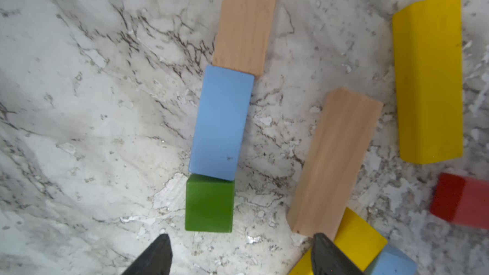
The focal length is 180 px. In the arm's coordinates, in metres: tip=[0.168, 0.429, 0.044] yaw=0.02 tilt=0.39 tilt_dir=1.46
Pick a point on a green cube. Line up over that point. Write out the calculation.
Green cube: at (210, 193)
Spot straight below the gripper: (235, 224)
Gap right in the image ~ -0.016 m
Gap up in the image ~ 0.019 m
Image right, in the arm's axes = (cos(yaw), sin(yaw)) = (cos(0.02), sin(0.02)) = (1.000, 0.020)
Image up, in the arm's axes = (-sin(yaw), cos(yaw)) = (-0.020, 1.000)
Move = gap right * image right + gap up * image up = -0.016 * (1.000, 0.020) + 0.019 * (-0.020, 1.000) = (-0.016, 0.019) m
New position = tip + move = (0.168, 0.429) + (-0.016, 0.019) = (0.152, 0.448) m
Distance to move = sqrt((-0.016)**2 + 0.019**2) = 0.025 m
Lined up to begin with (within 0.02 m)? 0.025 >= 0.02, so no
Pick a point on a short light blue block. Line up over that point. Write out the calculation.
Short light blue block: at (227, 84)
Spot straight below the gripper: (235, 224)
Gap right in the image ~ -0.006 m
Gap up in the image ~ 0.080 m
Image right, in the arm's axes = (cos(yaw), sin(yaw)) = (cos(0.02), sin(0.02)) = (1.000, 0.020)
Image up, in the arm's axes = (-sin(yaw), cos(yaw)) = (-0.020, 1.000)
Move = gap right * image right + gap up * image up = -0.006 * (1.000, 0.020) + 0.080 * (-0.020, 1.000) = (-0.008, 0.080) m
New position = tip + move = (0.168, 0.429) + (-0.008, 0.080) = (0.160, 0.509) m
Distance to move = sqrt((-0.008)**2 + 0.080**2) = 0.080 m
Lined up to begin with (within 0.02 m)? 0.080 >= 0.02, so no
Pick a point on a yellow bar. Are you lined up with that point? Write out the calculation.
Yellow bar: at (428, 24)
Spot straight below the gripper: (235, 224)
Gap right in the image ~ 0.111 m
Gap up in the image ~ 0.114 m
Image right, in the arm's axes = (cos(yaw), sin(yaw)) = (cos(0.02), sin(0.02)) = (1.000, 0.020)
Image up, in the arm's axes = (-sin(yaw), cos(yaw)) = (-0.020, 1.000)
Move = gap right * image right + gap up * image up = 0.111 * (1.000, 0.020) + 0.114 * (-0.020, 1.000) = (0.109, 0.116) m
New position = tip + move = (0.168, 0.429) + (0.109, 0.116) = (0.277, 0.545) m
Distance to move = sqrt(0.109**2 + 0.116**2) = 0.159 m
Lined up (within 0.02 m)? 0.159 >= 0.02, so no
